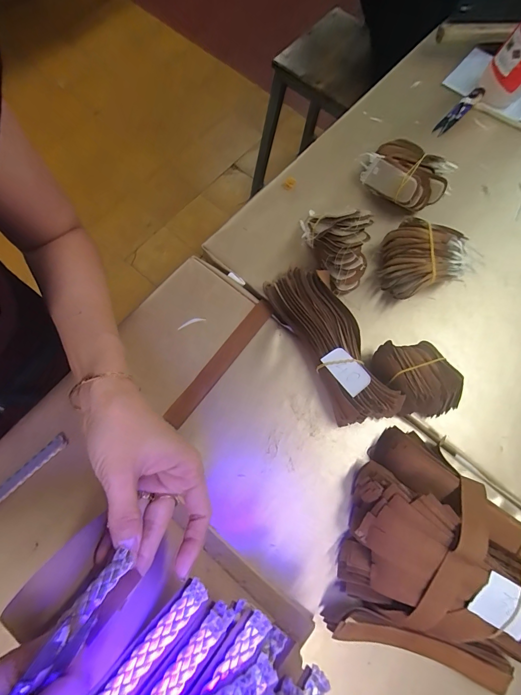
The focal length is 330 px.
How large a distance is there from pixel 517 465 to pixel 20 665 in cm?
43.1

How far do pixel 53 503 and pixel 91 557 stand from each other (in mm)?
126

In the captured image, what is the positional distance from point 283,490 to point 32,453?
0.255m

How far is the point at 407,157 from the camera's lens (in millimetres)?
393

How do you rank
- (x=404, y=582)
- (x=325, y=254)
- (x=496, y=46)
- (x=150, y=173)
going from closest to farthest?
1. (x=404, y=582)
2. (x=325, y=254)
3. (x=496, y=46)
4. (x=150, y=173)

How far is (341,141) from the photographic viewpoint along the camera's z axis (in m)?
0.431

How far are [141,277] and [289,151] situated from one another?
0.757m

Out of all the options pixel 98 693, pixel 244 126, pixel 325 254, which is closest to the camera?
pixel 98 693

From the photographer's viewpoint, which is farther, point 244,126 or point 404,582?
point 244,126

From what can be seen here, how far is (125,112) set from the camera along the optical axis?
1.309 meters

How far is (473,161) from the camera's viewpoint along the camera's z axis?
1.447 ft

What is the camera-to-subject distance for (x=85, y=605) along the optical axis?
0.189 m

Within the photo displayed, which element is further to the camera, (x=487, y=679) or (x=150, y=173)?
(x=150, y=173)

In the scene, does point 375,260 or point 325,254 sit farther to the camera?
point 375,260

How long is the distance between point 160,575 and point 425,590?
0.680 feet

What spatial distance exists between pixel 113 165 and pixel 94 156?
81mm

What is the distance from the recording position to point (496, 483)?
1.106 ft

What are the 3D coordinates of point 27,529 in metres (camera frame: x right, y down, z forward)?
(-0.222, 0.173, 0.310)

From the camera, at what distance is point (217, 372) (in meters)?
0.350

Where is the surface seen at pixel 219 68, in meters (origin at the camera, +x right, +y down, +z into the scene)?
(-0.154, -1.056, 1.235)

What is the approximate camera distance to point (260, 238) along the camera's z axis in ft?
1.392

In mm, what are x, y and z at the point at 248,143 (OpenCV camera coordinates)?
(-42, -734, 1171)

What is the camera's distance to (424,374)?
0.323 meters
